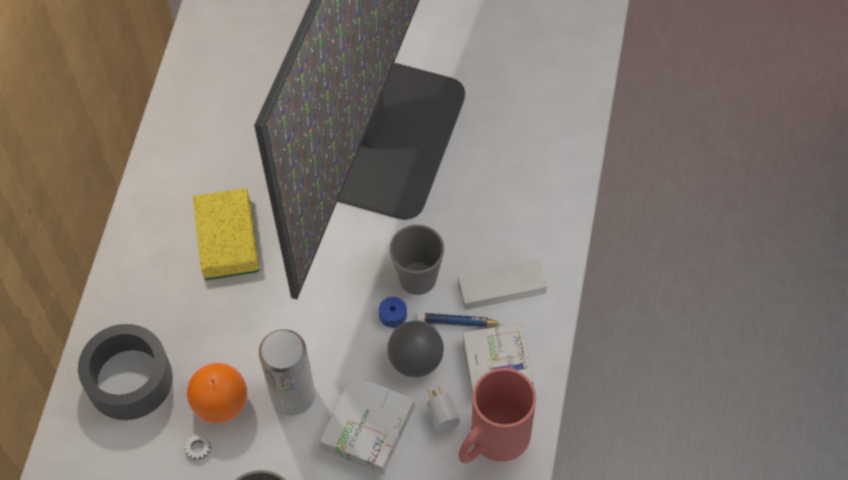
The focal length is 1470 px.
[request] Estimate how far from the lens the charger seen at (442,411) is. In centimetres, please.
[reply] 168
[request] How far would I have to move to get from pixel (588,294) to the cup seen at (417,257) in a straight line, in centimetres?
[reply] 76
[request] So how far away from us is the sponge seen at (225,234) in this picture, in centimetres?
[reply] 180
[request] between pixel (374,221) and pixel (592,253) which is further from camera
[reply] pixel (592,253)
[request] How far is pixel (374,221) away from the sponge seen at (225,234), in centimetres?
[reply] 19
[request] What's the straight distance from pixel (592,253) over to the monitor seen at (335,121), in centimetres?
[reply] 101
